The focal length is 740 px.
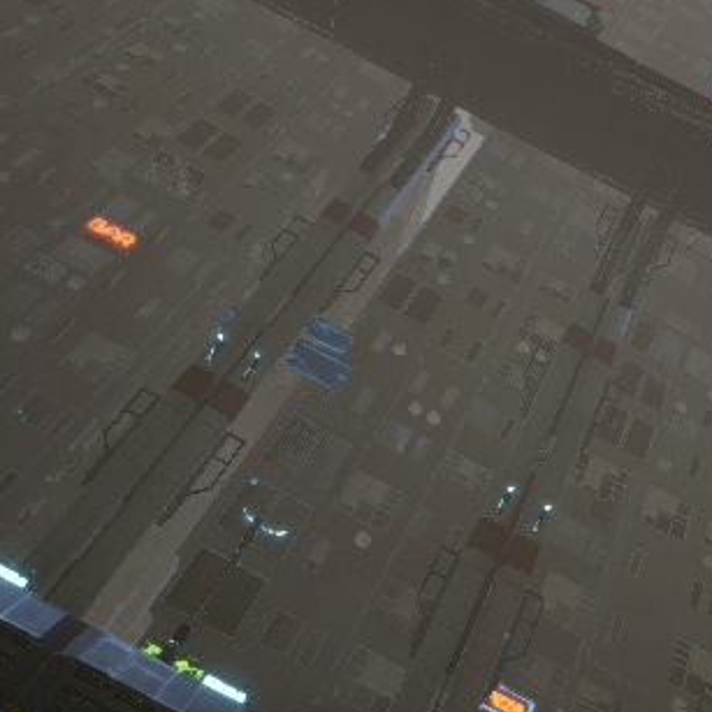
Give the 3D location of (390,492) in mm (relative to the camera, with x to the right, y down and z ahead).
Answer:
(1681, 5651, 31336)

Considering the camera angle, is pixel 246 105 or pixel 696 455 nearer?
pixel 696 455

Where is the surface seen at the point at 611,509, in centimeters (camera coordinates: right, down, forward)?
(1139, 678, 3153)

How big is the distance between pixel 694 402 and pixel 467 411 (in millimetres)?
12235

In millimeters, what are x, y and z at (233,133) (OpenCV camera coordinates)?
(-5793, -11268, 38987)

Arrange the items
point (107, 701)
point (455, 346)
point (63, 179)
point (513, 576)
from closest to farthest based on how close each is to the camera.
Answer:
point (107, 701) → point (513, 576) → point (455, 346) → point (63, 179)

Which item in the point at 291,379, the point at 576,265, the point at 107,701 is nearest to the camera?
the point at 107,701

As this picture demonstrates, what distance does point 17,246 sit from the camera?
35845mm

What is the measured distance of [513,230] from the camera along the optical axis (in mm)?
39679

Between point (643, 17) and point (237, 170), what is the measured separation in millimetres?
34566

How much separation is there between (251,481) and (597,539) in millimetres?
15125

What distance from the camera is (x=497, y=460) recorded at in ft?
106

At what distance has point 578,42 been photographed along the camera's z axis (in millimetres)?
27650

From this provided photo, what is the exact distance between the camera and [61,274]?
3320cm

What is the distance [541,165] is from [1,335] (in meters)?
28.7

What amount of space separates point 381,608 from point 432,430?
7.89 m

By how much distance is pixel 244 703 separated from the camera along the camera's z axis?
18.5 meters

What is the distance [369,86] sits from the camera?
44432 mm

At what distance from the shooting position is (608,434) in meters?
33.8

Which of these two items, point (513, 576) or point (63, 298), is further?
point (63, 298)

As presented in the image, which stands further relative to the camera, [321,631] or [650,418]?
[650,418]

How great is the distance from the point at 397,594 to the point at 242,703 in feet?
43.6

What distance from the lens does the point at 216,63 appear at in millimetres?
43629
